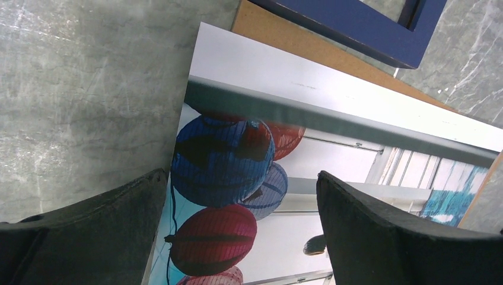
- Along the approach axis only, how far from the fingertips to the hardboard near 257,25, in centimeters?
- 6.2 cm
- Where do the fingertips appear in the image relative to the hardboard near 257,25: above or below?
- Below
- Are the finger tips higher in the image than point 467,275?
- Yes
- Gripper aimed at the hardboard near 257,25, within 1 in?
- No
